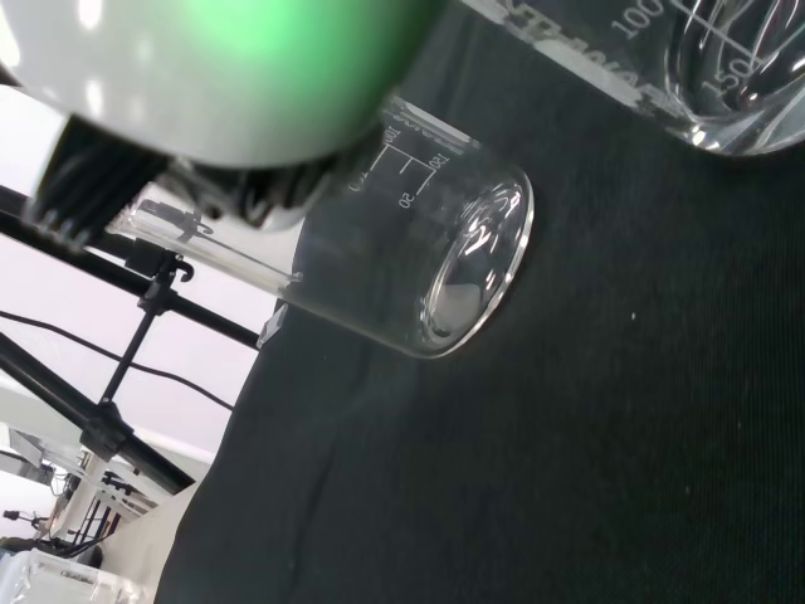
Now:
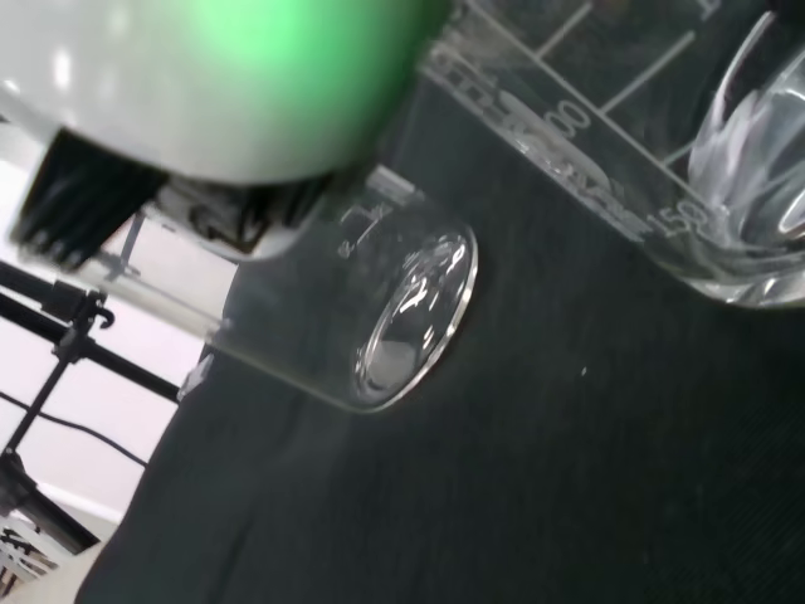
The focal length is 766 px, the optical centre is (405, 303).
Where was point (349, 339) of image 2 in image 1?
[411, 289]
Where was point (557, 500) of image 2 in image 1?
[609, 437]
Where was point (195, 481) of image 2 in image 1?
[277, 424]
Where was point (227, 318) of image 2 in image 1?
[296, 273]
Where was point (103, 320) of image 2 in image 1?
[184, 273]
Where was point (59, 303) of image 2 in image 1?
[141, 259]
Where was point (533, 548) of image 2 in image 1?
[587, 482]
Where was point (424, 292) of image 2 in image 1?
[484, 238]
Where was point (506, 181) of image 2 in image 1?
[561, 125]
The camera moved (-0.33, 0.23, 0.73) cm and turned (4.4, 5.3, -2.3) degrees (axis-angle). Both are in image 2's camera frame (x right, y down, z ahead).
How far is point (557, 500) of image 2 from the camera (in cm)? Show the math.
Match in image 1: (609, 437)
Lens distortion: small
With the camera's turn undone = (609, 437) rotated by (-4.4, -5.3, 2.3) degrees = (531, 502)
Parallax in x = 531 − 557 = -26 px
Pixels from centre = 531 − 405 = 126 px
Depth = (focal length × move right − pixels from centre × move ahead) / parallax = (766 × (-0.33) − 126 × 0.73) / (-26) = (-252.78 − 91.98) / (-26) = -344.76 / (-26) = 13.3 cm
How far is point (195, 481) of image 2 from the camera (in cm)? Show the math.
Match in image 1: (277, 424)
Lens distortion: small
With the camera's turn undone = (277, 424) rotated by (-4.4, -5.3, 2.3) degrees = (194, 481)
Parallax in x = 194 − 195 = -1 px, too small to triangulate
Depth by eye ≈ 34.1 cm
